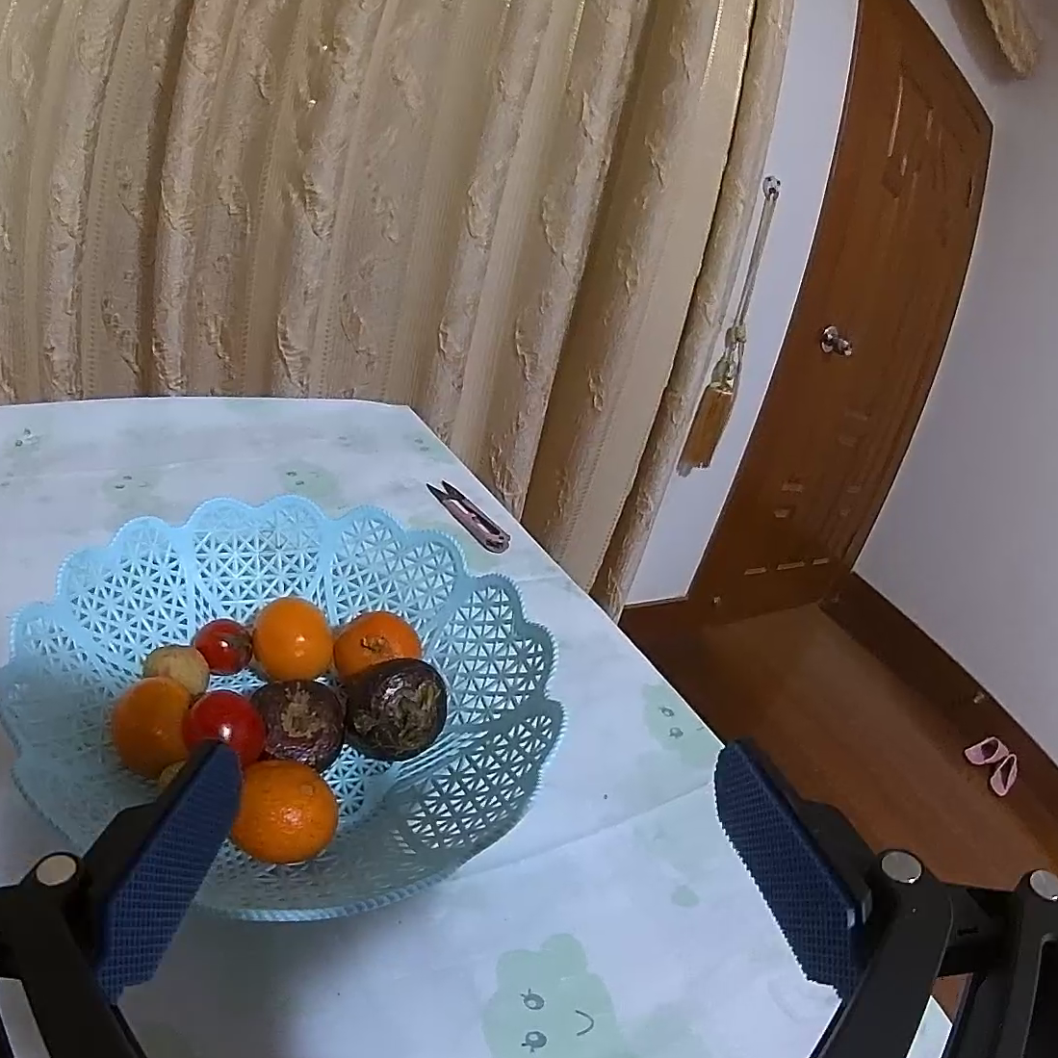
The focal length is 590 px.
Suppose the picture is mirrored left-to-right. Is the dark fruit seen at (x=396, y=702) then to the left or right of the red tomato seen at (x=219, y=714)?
left

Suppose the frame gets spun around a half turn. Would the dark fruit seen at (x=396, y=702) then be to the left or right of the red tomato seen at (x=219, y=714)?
left

